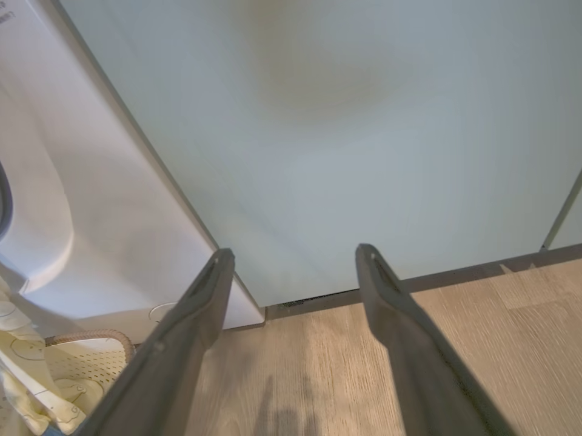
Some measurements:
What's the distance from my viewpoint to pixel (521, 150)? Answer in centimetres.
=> 28.0 centimetres
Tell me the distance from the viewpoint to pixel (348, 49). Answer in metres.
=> 0.206 metres
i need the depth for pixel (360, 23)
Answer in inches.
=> 7.7 inches
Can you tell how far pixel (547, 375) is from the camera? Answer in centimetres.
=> 37.6 centimetres
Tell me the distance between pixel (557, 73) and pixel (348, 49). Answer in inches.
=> 6.9 inches
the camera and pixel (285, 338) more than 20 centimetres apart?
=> yes
